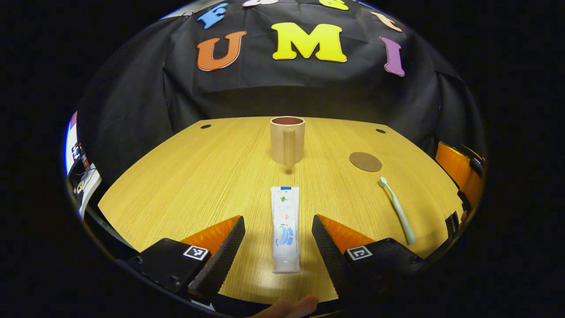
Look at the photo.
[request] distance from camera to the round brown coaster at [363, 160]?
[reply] Approximately 32.2 cm.
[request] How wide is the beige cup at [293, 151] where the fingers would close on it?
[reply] Roughly 6.9 cm.
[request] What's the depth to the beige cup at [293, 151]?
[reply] 26.7 cm from the camera.
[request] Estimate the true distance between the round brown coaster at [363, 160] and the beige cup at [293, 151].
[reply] Straight line: 20.0 cm.
